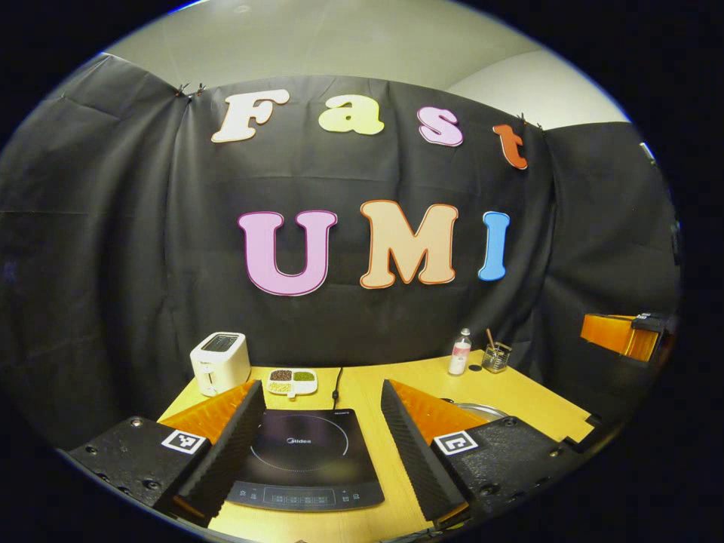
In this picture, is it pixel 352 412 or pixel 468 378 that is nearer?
pixel 352 412

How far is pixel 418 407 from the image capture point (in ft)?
0.349

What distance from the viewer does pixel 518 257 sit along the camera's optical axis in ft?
2.792

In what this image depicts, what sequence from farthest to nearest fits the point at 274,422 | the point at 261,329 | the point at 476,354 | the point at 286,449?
1. the point at 476,354
2. the point at 261,329
3. the point at 274,422
4. the point at 286,449

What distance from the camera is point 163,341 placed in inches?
21.66

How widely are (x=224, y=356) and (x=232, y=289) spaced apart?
248 millimetres

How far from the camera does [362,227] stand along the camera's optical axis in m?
0.707

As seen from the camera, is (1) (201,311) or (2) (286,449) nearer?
(2) (286,449)

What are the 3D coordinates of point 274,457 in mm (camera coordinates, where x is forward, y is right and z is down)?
(279, -135, 370)

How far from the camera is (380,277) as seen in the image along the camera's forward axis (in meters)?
0.727

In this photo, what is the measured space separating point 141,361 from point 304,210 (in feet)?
2.437

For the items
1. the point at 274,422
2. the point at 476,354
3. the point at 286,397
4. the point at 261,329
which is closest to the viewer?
the point at 274,422

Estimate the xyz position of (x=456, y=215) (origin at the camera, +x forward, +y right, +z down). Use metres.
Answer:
(0.777, 0.334, -0.220)

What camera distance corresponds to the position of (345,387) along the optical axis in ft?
2.077

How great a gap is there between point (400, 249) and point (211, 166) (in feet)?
2.264

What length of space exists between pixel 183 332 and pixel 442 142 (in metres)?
1.196

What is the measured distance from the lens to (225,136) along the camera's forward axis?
23.70 inches

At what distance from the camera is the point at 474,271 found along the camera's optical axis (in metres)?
0.810

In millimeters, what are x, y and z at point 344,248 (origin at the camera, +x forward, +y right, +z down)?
(702, -51, -77)

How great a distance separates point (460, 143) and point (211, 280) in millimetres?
1067

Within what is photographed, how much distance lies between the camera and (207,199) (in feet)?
2.011

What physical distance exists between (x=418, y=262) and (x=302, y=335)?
44.6 cm

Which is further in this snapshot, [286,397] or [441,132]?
[441,132]
